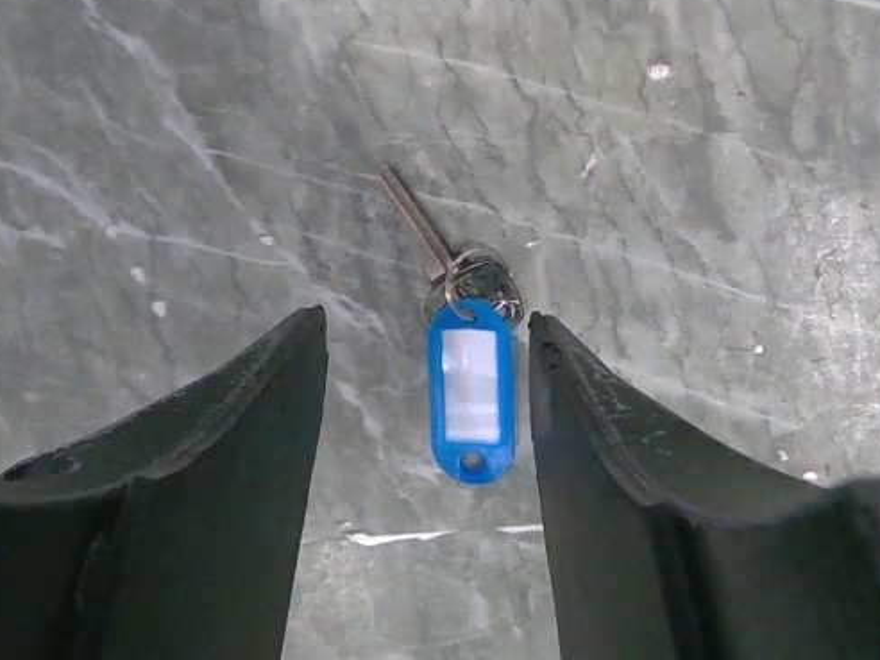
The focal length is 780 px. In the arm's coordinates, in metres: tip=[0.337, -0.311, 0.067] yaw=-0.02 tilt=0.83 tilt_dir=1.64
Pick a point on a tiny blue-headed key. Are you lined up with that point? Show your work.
Tiny blue-headed key: pixel (473, 306)
Spot straight below the gripper: (454, 291)
Offset right in the picture ≈ 0.005 m
Offset up in the picture ≈ -0.004 m
Picture right, in the arm's axes = (cos(yaw), sin(yaw)) = (cos(-0.02), sin(-0.02)) = (1.000, -0.020)
Picture up, in the arm's axes = (-sin(yaw), cos(yaw)) = (0.020, 1.000)
Move = offset right × picture right + offset up × picture up = 0.005 × (1.000, -0.020) + (-0.004) × (0.020, 1.000) = (0.005, -0.004) m
New position = tip + move = (0.337, -0.311) + (0.005, -0.004) = (0.342, -0.315) m
Length of the move = √(0.005² + (-0.004)²) = 0.006 m
Lined up (within 0.02 m)? 0.006 < 0.02, so yes
